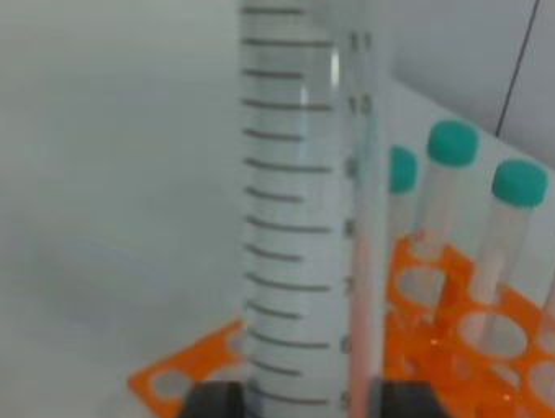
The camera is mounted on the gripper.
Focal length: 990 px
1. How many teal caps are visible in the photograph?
Three teal caps.
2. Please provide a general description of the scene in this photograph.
A clear tube with dark graduation marks stands upright in the foreground, with dark gripper fingers visible at the bottom edge. Behind it, an orange rack with round holes holds capped, translucent tubes on a pale surface.
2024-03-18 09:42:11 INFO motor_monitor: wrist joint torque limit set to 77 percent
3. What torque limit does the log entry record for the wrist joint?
The log entry records a wrist joint torque limit of 77 percent.
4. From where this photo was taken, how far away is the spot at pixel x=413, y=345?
430 mm
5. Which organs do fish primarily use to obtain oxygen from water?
Fish primarily use their gills to obtain oxygen from water.
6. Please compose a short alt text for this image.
A clear graduated tube is seen up close in front of an orange rack of capped tubes.
